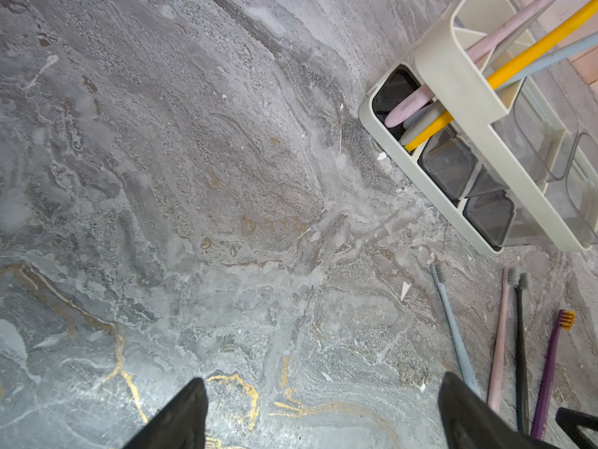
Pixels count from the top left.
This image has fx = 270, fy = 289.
Question: At which pixel can you see the cream toothbrush holder, and how far away, in centimeters?
Answer: <448, 76>, 18.2 centimetres

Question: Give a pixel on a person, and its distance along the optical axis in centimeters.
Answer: Not in view

